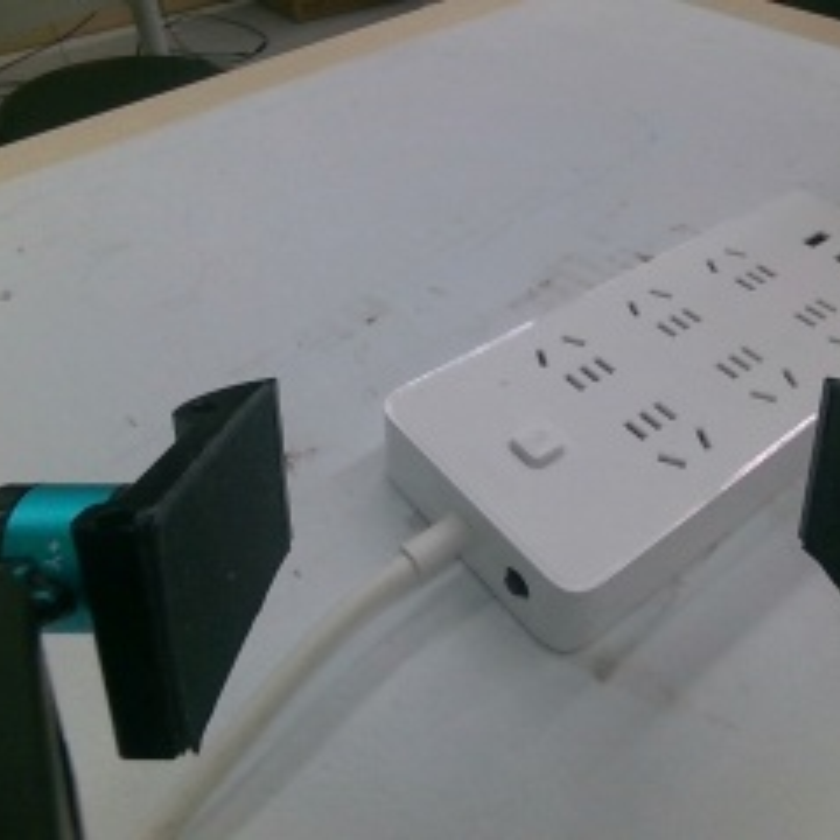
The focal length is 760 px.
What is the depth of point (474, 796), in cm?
17.6
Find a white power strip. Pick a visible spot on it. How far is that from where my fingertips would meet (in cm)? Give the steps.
Where the fingertips would meet: at (544, 470), depth ≈ 11.4 cm
White power strip: at (607, 435), depth ≈ 21.8 cm
Forward = object depth − fingertip depth = 21.8 − 11.4 = 10.4 cm
Right of the fingertips ≈ 2.7 cm
Down from the fingertips ≈ -0.3 cm
Straight-line distance = √(forward² + right² + down²) = √(10.4² + 2.7² + (-0.3)²) = 10.7 cm
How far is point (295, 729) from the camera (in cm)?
18.6
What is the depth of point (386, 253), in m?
0.331
